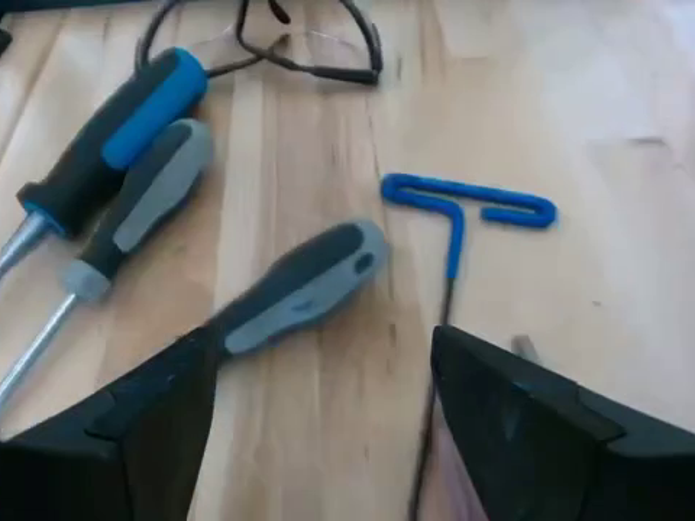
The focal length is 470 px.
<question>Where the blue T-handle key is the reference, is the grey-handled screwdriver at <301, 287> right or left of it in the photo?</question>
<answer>left</answer>
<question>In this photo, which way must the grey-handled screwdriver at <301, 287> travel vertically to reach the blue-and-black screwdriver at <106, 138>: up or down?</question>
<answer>up</answer>
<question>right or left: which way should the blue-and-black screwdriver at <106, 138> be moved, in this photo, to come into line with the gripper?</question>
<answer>right</answer>
